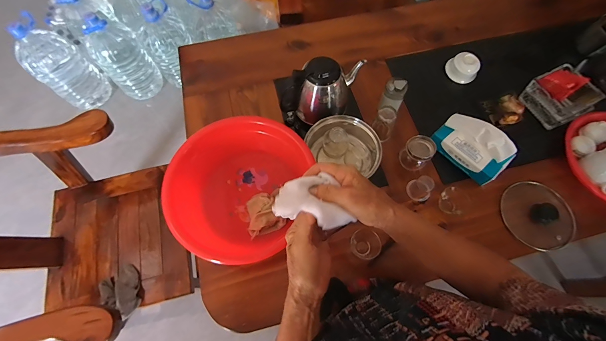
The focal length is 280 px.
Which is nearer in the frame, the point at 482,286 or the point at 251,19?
the point at 482,286

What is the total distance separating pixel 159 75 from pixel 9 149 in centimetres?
95.1

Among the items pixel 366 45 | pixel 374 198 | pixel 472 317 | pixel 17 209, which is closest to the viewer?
pixel 472 317

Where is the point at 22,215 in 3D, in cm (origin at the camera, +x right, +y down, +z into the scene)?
(-134.7, 21.4, 134.6)

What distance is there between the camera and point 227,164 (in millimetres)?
640

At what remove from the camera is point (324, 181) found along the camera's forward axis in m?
0.363

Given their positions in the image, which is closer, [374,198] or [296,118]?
[374,198]

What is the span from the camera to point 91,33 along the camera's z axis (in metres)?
1.271

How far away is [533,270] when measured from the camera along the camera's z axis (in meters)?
1.252

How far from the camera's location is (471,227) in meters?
0.612

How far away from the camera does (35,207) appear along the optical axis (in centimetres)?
137.8

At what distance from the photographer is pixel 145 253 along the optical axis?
0.916 m

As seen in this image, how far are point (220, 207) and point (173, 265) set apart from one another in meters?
0.422

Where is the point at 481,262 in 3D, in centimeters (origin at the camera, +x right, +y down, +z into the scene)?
(22.4, 11.6, 35.2)

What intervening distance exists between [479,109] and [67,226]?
4.410 feet

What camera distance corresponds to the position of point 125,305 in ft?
2.673

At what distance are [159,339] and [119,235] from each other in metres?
0.548

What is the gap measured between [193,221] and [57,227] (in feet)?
2.441

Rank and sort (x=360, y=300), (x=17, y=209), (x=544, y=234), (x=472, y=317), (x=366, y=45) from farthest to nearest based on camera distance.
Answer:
(x=17, y=209) → (x=366, y=45) → (x=544, y=234) → (x=360, y=300) → (x=472, y=317)

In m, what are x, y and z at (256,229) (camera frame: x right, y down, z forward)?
(-0.098, 0.123, 0.590)

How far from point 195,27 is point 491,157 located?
1350 mm

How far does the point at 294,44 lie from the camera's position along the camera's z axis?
832mm

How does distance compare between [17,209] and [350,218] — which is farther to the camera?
[17,209]
